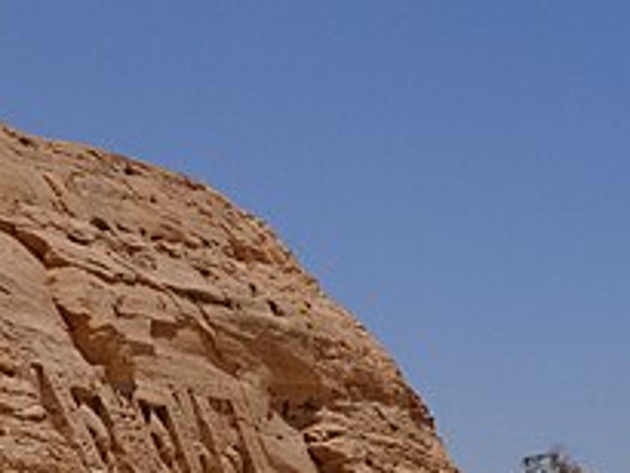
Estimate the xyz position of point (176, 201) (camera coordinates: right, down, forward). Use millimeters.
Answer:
(-4008, -1017, 47967)

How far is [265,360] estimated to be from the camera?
142ft

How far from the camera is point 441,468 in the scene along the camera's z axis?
48.0 metres

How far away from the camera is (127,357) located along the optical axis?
3774cm

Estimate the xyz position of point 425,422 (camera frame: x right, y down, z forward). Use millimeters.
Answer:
(3304, 5576, 49751)

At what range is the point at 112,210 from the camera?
44.3 m

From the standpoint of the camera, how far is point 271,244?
51.1 meters

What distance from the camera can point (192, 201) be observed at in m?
48.8

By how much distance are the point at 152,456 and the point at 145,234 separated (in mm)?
9396

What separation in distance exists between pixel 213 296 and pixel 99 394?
25.5ft

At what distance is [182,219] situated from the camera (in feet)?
154

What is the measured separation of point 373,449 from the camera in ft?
146

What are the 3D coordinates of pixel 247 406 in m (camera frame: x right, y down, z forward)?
(-1.69, 4.26, 41.25)

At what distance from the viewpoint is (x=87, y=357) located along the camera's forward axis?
37.4 m
